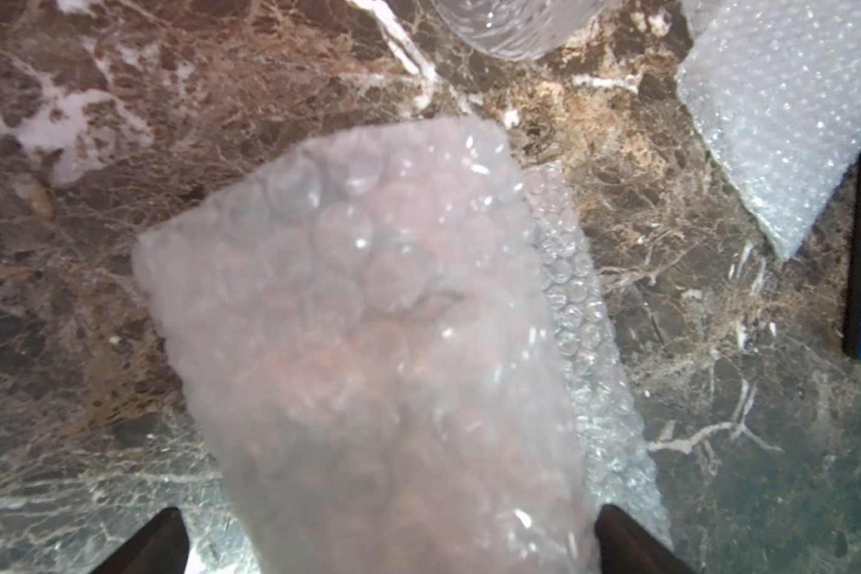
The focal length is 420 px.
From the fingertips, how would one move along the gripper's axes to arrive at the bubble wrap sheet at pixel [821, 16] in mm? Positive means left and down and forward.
-254, -114, +220

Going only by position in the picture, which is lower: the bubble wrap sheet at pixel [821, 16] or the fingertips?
the fingertips

